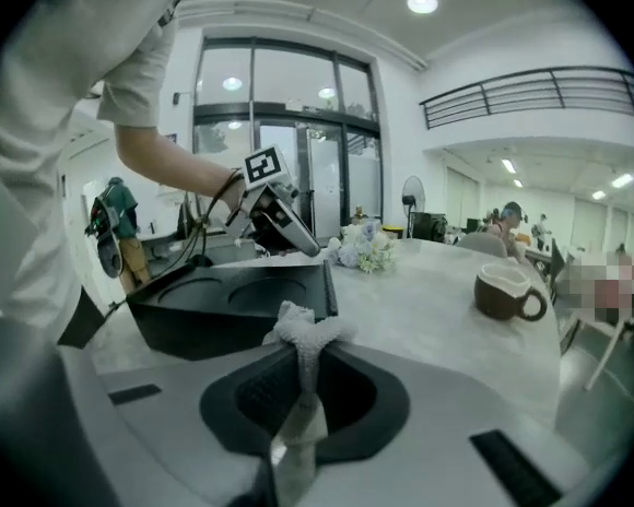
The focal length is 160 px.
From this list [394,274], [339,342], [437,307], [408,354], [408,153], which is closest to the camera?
[339,342]

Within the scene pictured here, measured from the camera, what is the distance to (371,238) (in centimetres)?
40.0

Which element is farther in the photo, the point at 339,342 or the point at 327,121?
the point at 327,121

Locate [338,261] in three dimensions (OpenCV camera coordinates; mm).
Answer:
(60, 23, 460)

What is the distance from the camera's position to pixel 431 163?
3290 mm

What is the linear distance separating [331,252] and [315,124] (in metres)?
3.097

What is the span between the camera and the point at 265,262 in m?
0.498

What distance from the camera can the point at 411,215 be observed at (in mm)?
2788

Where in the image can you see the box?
(230,306)

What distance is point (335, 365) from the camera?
0.078 metres

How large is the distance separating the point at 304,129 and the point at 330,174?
3.021ft

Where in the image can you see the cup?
(509, 290)

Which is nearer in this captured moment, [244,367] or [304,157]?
[244,367]

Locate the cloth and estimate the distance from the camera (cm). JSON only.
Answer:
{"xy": [303, 330], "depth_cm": 9.7}

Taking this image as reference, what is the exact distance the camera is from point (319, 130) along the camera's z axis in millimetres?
2593

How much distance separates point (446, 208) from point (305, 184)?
3808 millimetres

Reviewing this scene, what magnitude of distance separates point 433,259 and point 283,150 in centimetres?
277.8

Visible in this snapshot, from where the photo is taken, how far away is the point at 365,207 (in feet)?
10.948

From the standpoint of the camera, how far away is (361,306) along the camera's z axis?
0.861ft

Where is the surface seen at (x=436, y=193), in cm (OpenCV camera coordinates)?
(299.1, -149.9, 353.6)
